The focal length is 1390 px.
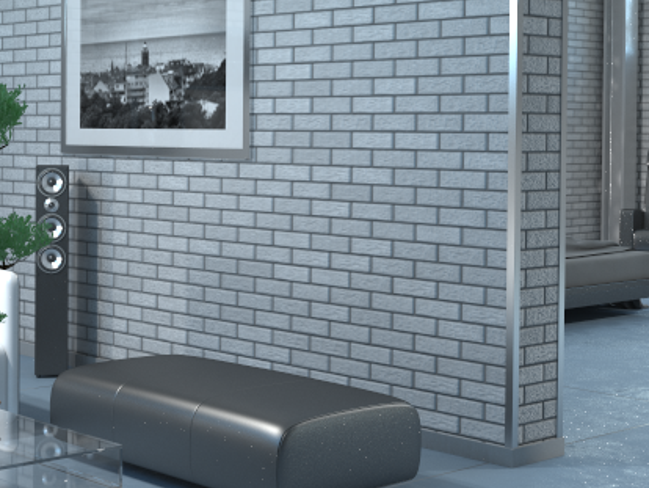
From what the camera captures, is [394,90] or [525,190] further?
[394,90]

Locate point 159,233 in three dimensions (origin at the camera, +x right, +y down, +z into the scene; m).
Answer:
(-0.79, -0.05, 6.64)

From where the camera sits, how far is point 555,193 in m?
5.28

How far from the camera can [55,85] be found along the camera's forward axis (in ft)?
23.7

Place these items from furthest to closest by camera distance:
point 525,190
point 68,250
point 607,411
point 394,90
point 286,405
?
point 68,250
point 607,411
point 394,90
point 525,190
point 286,405

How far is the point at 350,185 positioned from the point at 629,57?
310 inches

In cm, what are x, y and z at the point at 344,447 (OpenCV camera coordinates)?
(6, 65, 451)

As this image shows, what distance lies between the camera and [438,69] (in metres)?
5.34

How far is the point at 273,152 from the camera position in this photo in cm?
603

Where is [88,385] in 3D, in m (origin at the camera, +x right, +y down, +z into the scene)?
(-0.86, 0.51, 5.06)

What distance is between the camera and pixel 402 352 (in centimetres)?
555

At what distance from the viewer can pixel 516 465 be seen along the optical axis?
5.20m

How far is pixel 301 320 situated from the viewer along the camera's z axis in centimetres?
596

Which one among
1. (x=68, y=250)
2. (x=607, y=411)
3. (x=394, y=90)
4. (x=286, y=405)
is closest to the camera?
(x=286, y=405)

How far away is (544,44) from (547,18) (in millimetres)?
101

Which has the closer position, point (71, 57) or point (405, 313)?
point (405, 313)

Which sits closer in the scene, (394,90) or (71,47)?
(394,90)

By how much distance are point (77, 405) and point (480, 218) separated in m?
1.64

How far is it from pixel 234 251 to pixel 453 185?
4.34 feet

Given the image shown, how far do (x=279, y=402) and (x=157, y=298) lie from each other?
87.4 inches

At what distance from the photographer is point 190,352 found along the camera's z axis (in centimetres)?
651

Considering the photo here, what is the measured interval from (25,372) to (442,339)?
255 cm

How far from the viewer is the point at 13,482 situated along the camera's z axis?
4.14m
